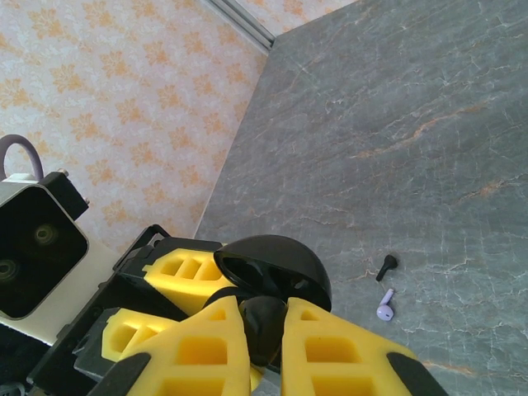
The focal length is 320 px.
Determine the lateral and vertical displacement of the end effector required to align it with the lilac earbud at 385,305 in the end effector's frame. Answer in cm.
12.5 centimetres to the right, then 18.1 centimetres down

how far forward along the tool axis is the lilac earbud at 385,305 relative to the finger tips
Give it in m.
about 0.185 metres

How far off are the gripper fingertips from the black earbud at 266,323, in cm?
about 1.3 centimetres

